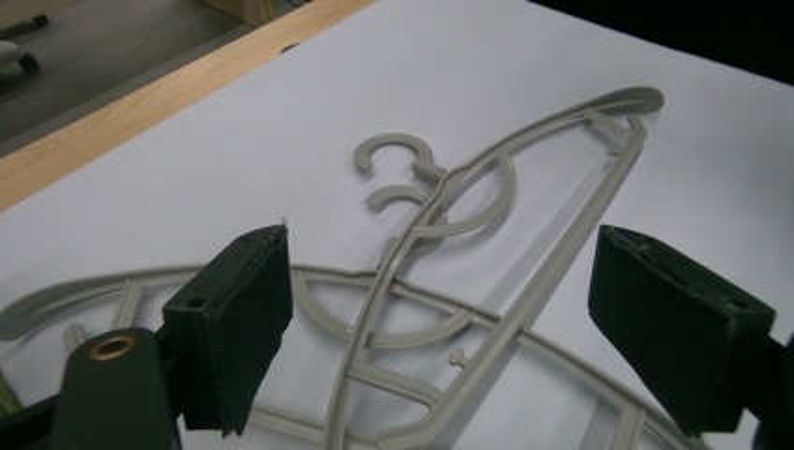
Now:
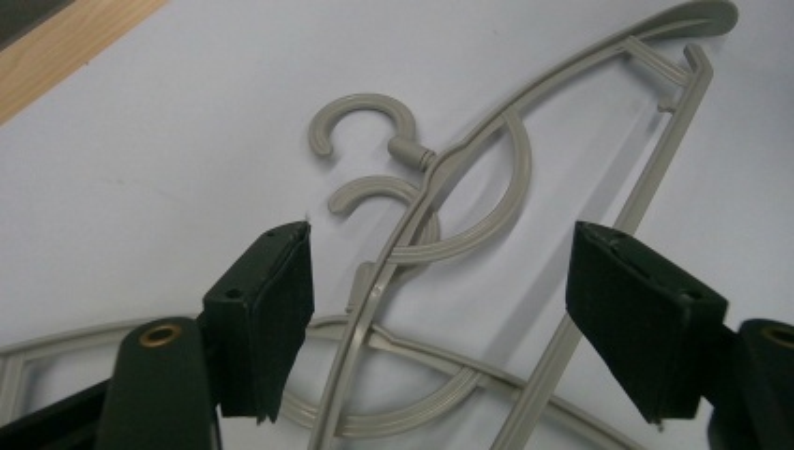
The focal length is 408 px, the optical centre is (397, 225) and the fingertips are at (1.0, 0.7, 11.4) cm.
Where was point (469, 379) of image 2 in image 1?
[465, 316]
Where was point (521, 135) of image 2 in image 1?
[509, 166]
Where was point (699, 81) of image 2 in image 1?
[636, 137]
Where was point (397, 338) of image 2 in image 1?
[415, 286]
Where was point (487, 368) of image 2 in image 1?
[479, 306]
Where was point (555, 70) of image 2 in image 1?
[535, 126]
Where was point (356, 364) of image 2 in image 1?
[382, 303]
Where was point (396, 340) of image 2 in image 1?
[413, 288]
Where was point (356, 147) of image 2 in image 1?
[389, 167]
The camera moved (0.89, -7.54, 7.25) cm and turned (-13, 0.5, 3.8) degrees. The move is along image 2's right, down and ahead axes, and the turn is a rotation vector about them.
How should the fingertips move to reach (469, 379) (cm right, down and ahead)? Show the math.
Same point in image 1: (465, 316)
Lens distortion: small
With the camera's turn undone = (465, 316) rotated by (13, -0.5, -3.8) degrees = (463, 218)
Shift in y = 218 − 379 = -161 px
Pixels from centre = 218 − 225 = -7 px
Depth = (focal length × move down − pixels from centre × move ahead) ÷ shift = (408 × (-7.54) − (-7) × 7.25) ÷ (-161) = (-3076.32 − (-50.75)) ÷ (-161) = -3025.57 ÷ (-161) = 18.8 cm
Right of the camera = (x − centre x) × depth ÷ focal length = (469 − 397) × 18.8 ÷ 408 = 3.3 cm
Down from the camera = (y − centre y) × depth ÷ focal length = (379 − 225) × 18.8 ÷ 408 = 7.1 cm
Offset = (right, down, depth) − fingertips = (3.3, 7.1, 18.8) − (1.0, 0.7, 11.4) = (2.3, 6.4, 7.4) cm
If I closed now, would that point be between the fingertips? no
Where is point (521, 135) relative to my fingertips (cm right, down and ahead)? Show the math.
Same point in image 1: (509, 166)
Lens distortion: small
With the camera's turn undone = (509, 166) rotated by (13, -0.5, -3.8) degrees = (505, 59)
Shift in y = 59 − 135 = -76 px
Pixels from centre = 59 − 225 = -166 px
Depth = (focal length × move down − pixels from centre × move ahead) ÷ shift = (408 × (-7.54) − (-166) × 7.25) ÷ (-76) = (-3076.32 − (-1203.5)) ÷ (-76) = -1872.82 ÷ (-76) = 24.6 cm
Right of the camera = (x − centre x) × depth ÷ focal length = (521 − 397) × 24.6 ÷ 408 = 7.5 cm
Down from the camera = (y − centre y) × depth ÷ focal length = (135 − 225) × 24.6 ÷ 408 = -5.4 cm
Offset = (right, down, depth) − fingertips = (7.5, -5.4, 24.6) − (1.0, 0.7, 11.4) = (6.5, -6.1, 13.2) cm
If I closed now, would that point be between the fingertips? no
